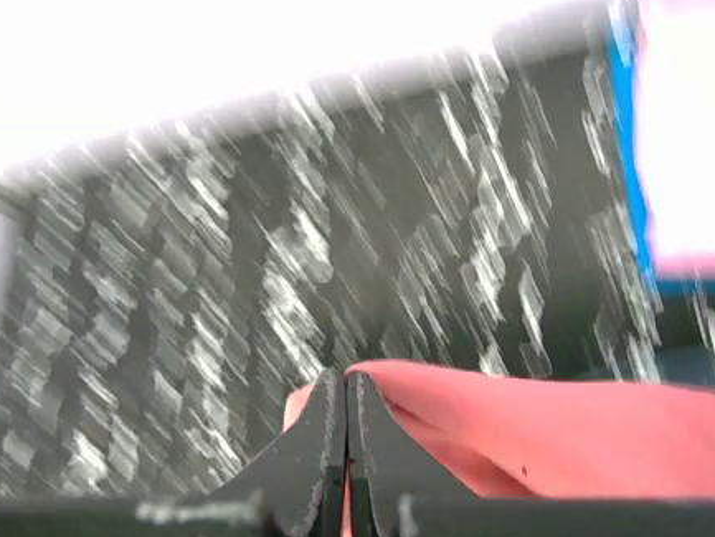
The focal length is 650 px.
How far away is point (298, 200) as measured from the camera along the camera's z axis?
0.755 m

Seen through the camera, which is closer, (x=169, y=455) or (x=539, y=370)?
(x=539, y=370)

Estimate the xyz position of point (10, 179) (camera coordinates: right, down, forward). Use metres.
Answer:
(-0.524, -0.134, 0.975)

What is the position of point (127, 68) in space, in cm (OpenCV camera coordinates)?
(-25.3, -22.0, 71.9)

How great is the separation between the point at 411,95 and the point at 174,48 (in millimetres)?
261

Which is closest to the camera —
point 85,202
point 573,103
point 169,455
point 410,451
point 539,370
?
point 410,451

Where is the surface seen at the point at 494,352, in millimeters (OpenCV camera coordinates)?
(126, 78, 592)

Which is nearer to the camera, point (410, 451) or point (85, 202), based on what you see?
point (410, 451)

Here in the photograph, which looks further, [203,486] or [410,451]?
[203,486]

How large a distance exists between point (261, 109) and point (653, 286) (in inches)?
19.06

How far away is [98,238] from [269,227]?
0.283 m

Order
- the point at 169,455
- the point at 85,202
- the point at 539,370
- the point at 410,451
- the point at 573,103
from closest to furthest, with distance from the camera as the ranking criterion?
the point at 410,451 → the point at 539,370 → the point at 573,103 → the point at 169,455 → the point at 85,202

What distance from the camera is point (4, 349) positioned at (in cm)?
89.4

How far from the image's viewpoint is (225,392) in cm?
70.7

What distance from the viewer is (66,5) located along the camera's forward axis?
63.2 centimetres

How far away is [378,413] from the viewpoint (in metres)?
0.112

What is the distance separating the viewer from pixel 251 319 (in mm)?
725

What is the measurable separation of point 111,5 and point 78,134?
0.269 metres

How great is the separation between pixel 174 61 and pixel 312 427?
0.679 metres

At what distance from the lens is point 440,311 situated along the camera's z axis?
0.630 m

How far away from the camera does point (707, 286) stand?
1.751 ft

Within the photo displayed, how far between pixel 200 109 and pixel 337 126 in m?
0.171

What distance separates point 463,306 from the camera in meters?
0.622
